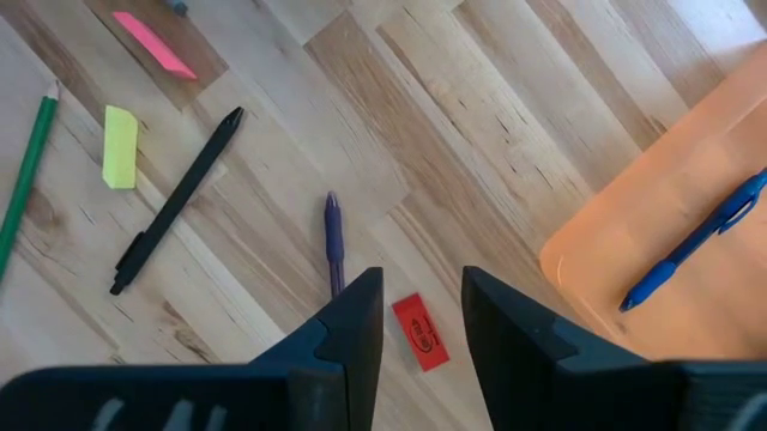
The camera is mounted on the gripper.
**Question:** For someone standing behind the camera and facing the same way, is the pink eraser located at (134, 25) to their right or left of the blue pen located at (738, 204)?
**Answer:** left

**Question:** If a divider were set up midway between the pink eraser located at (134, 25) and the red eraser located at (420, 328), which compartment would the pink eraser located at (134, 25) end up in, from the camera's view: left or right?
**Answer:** left

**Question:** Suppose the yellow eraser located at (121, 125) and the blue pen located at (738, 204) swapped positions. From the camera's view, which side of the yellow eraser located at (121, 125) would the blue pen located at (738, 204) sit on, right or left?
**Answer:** left

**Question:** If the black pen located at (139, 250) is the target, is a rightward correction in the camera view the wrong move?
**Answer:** yes

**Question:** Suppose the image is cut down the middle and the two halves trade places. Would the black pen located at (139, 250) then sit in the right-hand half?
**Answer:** yes

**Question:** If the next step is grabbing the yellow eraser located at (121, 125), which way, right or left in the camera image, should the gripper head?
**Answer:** left

